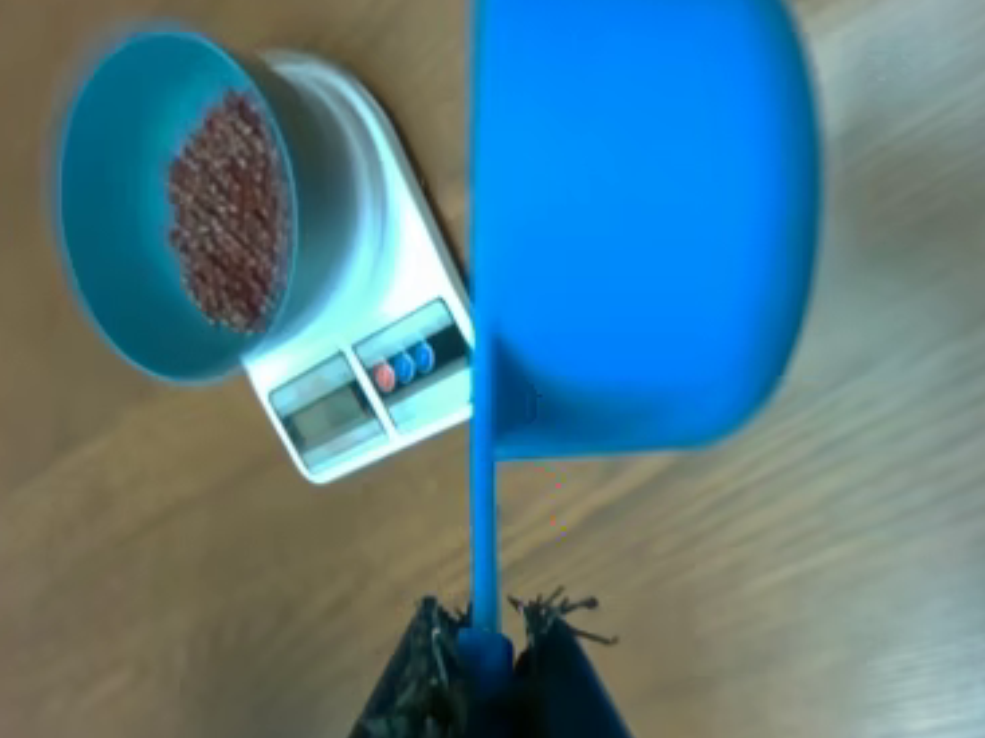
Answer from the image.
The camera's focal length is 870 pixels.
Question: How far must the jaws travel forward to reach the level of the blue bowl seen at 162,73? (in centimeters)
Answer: Approximately 38.0 cm.

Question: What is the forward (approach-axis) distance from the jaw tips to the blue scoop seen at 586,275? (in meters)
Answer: Approximately 0.019 m.

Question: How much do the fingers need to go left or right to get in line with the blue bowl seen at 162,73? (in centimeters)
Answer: Left 18.1 cm.

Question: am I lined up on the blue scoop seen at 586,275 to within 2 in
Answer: Yes.

